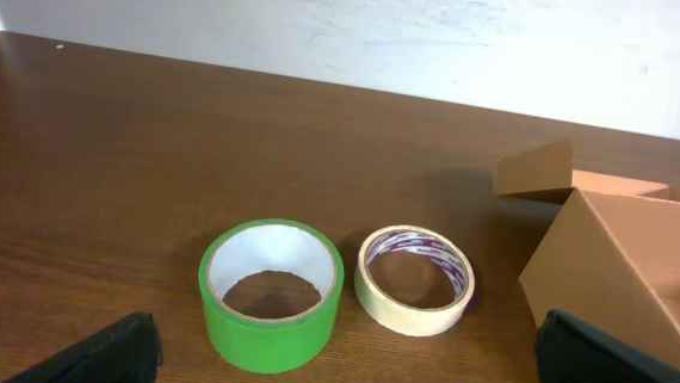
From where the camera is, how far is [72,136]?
0.417 metres

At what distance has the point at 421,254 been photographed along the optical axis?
33.6cm

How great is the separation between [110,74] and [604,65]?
70.4cm

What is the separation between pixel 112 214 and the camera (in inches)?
13.16

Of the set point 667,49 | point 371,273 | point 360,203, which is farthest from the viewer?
point 667,49

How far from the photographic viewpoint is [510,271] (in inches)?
13.17

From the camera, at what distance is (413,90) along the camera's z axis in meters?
0.607

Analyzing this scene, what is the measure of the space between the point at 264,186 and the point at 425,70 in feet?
1.107

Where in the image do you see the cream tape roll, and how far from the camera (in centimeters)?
(414, 282), 31.2 centimeters

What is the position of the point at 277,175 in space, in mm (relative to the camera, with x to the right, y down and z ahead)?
(-64, -16, 404)

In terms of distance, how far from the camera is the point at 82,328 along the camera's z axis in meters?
0.251

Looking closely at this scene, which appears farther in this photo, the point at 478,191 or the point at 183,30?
the point at 183,30

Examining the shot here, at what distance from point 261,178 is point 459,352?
0.801ft

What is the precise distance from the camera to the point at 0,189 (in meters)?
0.342

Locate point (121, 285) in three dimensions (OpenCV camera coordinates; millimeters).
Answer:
(-156, 67, 280)

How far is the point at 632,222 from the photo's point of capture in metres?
0.278

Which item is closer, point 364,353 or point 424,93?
point 364,353

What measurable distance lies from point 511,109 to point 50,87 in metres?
0.643
